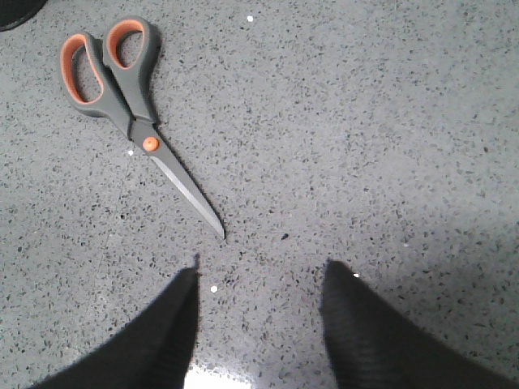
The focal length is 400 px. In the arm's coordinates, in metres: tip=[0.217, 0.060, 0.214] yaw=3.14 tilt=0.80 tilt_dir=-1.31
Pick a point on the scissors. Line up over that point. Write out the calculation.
Scissors: at (123, 101)
Spot straight below the gripper: (315, 320)
Error right in the picture ≈ -0.118 m
Error up in the picture ≈ 0.148 m
Picture right, in the arm's axes = (cos(yaw), sin(yaw)) = (cos(3.14), sin(3.14)) = (-1.000, 0.002)
Picture up, in the arm's axes = (-sin(yaw), cos(yaw)) = (-0.002, -1.000)
Move = error right · picture right + error up · picture up = -0.118 · (-1.000, 0.002) + 0.148 · (-0.002, -1.000) = (0.118, -0.148) m
Target = tip + move = (0.217, 0.060) + (0.118, -0.148) = (0.335, -0.088) m
Distance to move = √(0.118² + (-0.148)²) = 0.189 m
Lined up before the move (within 0.02 m)? 0.189 ≥ 0.02, so no
